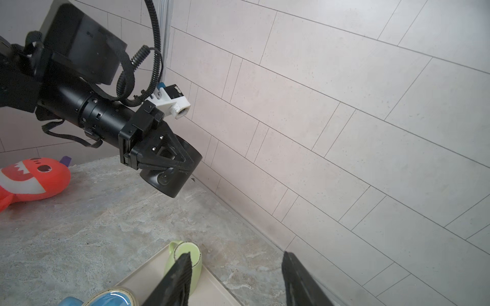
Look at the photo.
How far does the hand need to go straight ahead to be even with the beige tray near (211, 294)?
~17.8 centimetres.

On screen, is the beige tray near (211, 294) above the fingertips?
No.

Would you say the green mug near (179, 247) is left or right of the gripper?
Left.

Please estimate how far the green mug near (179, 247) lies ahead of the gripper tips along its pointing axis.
~19.4 centimetres.

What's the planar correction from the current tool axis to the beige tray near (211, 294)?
Left by 6.5 centimetres, down by 37.2 centimetres.

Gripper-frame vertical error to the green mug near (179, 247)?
Down by 23.6 centimetres.

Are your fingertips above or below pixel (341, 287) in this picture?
Above.

